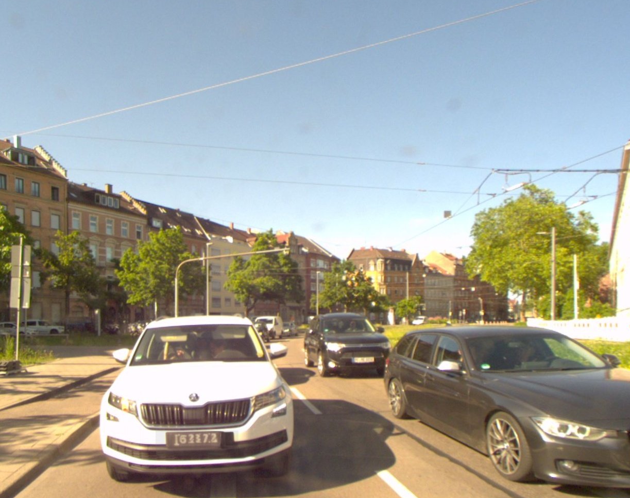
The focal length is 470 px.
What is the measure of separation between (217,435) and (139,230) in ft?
211

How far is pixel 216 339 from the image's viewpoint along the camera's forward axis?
5376 mm

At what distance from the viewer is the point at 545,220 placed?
61103mm

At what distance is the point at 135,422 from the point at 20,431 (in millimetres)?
4143

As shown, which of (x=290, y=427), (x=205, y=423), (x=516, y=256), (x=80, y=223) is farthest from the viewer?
(x=516, y=256)

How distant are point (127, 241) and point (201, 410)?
61734 mm

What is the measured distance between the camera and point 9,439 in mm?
5542

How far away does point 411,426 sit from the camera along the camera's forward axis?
6629mm

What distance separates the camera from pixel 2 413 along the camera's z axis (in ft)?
23.9

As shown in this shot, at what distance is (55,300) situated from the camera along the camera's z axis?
162ft

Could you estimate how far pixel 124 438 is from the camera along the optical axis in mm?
3522

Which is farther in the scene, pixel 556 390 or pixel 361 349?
pixel 361 349

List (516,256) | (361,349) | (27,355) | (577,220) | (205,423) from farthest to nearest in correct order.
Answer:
(577,220)
(516,256)
(27,355)
(361,349)
(205,423)

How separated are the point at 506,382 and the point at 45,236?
54468mm

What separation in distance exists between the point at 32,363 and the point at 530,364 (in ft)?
52.2

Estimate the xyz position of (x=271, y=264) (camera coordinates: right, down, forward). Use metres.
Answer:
(-5.82, 2.01, 58.70)

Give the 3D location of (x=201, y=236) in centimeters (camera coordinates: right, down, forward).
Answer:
(-1858, -199, 7466)

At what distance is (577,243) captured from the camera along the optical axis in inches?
2444

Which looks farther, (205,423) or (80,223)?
(80,223)

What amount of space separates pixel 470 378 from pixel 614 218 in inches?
2540

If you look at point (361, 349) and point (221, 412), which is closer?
point (221, 412)

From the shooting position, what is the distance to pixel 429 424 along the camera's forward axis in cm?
607

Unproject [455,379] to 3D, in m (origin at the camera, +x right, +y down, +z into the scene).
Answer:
(1.67, 1.63, 6.08)
